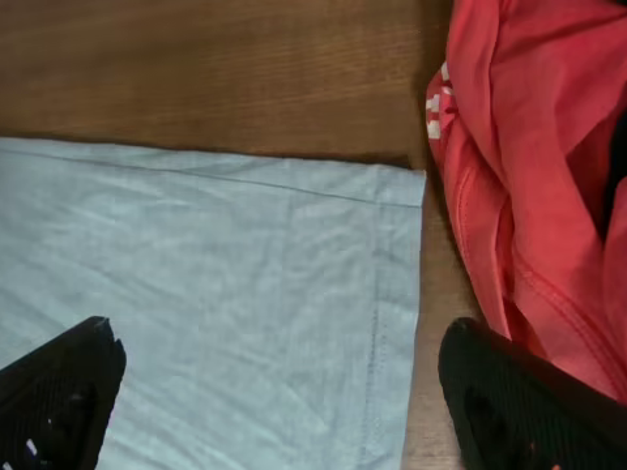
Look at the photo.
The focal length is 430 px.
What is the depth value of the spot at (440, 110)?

That's 206 mm.

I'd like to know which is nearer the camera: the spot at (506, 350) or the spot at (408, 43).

The spot at (506, 350) is nearer.

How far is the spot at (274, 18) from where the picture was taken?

Roughly 225 mm from the viewpoint.

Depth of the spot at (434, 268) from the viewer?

The depth is 222 mm.

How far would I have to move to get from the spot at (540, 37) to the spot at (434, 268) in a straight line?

113 mm

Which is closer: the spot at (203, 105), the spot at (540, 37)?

It looks like the spot at (540, 37) is nearer.

